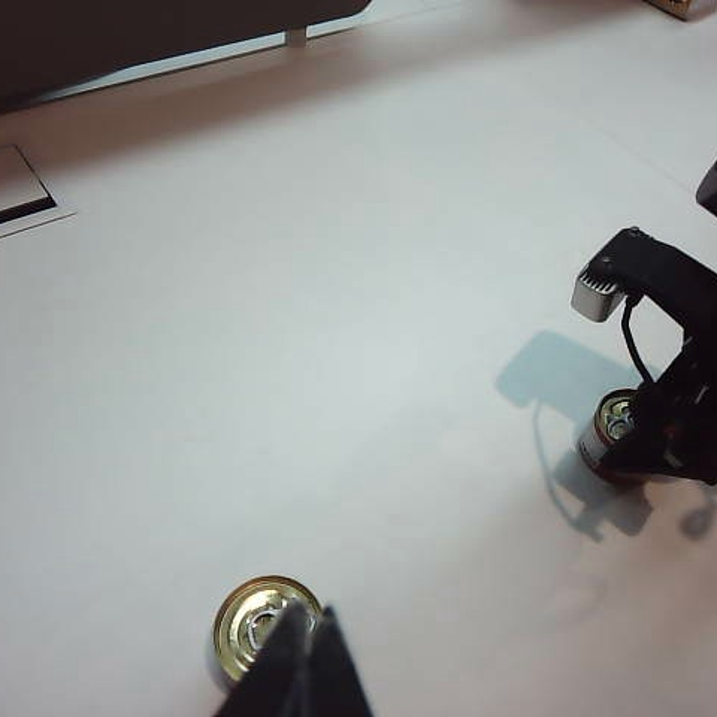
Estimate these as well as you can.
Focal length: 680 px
(1) Can you see if the can seen at (253, 605) is left of the fingertips? Answer yes or no.
Solution: yes
(2) How far is the can seen at (253, 605) from me, looking through this camera? I need it in centimetres.
Solution: 33.0
